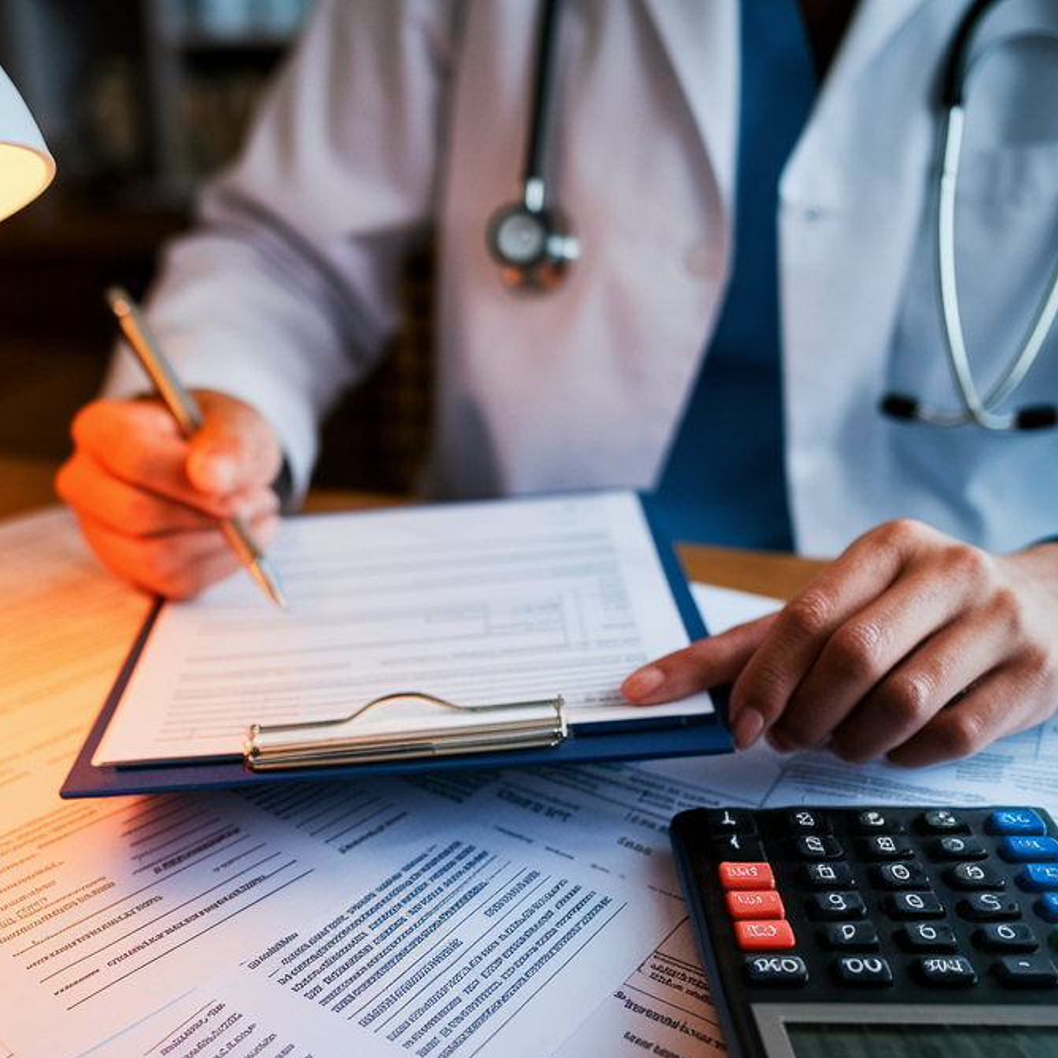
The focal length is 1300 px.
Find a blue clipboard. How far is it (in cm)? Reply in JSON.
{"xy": [564, 751], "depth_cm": 39.2}
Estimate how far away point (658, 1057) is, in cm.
32.9
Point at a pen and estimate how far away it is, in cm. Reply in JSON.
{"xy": [189, 428], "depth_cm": 55.6}
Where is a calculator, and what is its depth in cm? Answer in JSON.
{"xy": [951, 989], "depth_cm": 32.2}
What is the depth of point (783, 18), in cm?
66.8
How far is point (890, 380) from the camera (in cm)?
68.7
